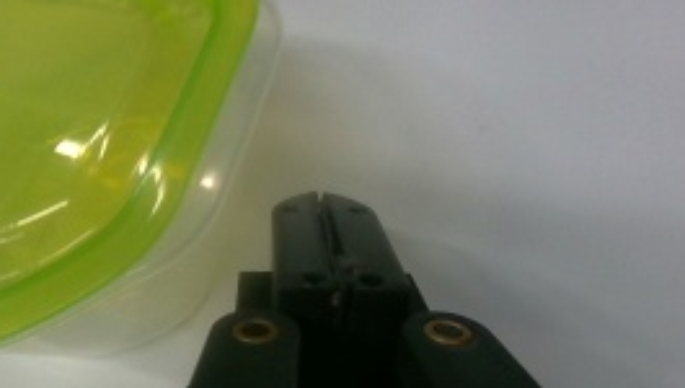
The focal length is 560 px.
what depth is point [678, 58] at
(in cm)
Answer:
15.9 centimetres
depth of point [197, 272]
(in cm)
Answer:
13.9 centimetres
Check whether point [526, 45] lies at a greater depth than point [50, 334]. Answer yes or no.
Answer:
Yes
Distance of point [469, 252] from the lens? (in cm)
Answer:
13.7 centimetres
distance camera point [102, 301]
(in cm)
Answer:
13.7 centimetres
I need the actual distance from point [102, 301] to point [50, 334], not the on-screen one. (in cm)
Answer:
1.6 centimetres
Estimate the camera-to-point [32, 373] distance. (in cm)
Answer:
12.9 centimetres
